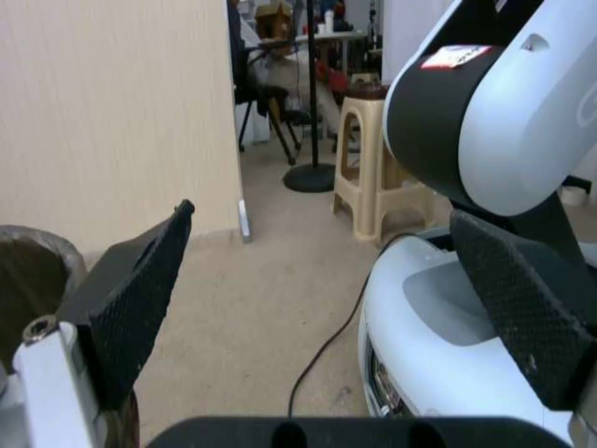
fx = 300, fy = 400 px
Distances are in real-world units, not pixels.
What distance is there between the point at (198, 143) and the point at (430, 215)?

Around 0.98 metres

How far does the point at (237, 164) lie from the point of view of this shot?

Around 1.28 metres

How much distance separates the camera from the point at (430, 215)?

Around 1.27 metres

What's the distance from my viewpoint to the point at (277, 200)?

Around 1.62 metres

Depth estimate for the point at (322, 116), please.

Around 2.15 metres

How far from the point at (277, 200) is the point at (237, 164)?

Around 0.38 metres

